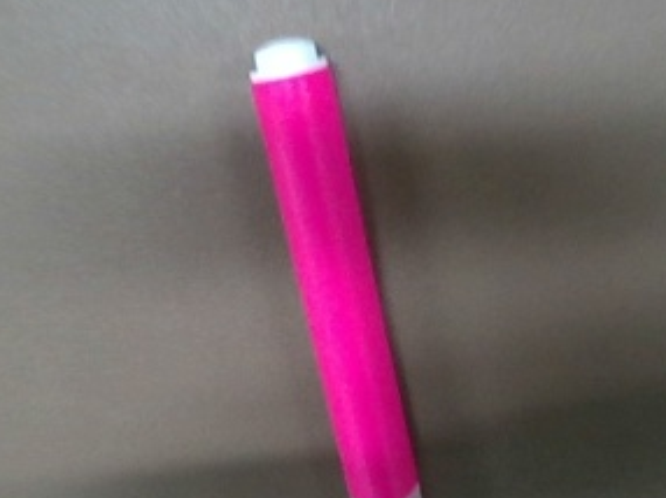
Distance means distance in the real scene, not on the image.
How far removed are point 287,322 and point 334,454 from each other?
3.3 centimetres

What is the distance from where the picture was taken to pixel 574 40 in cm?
17.8

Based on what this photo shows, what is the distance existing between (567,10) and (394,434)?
9.4cm

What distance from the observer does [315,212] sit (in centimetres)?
17.8

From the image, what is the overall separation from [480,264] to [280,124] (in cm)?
5.2

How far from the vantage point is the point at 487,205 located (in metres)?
0.187

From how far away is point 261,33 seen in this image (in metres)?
0.181

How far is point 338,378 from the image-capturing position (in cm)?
18.8

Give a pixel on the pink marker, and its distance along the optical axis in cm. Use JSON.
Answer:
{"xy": [345, 340], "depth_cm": 18.5}

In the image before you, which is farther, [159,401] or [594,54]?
[159,401]

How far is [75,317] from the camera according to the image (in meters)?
0.198

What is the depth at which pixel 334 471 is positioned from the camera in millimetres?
203

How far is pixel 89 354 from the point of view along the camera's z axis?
20.0 cm

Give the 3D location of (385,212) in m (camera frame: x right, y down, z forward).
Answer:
(0.011, -0.007, 0.188)

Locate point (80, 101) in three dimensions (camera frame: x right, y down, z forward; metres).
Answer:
(-0.051, -0.030, 0.186)

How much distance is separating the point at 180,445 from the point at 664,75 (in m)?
0.131

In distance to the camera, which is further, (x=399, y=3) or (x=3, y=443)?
(x=3, y=443)
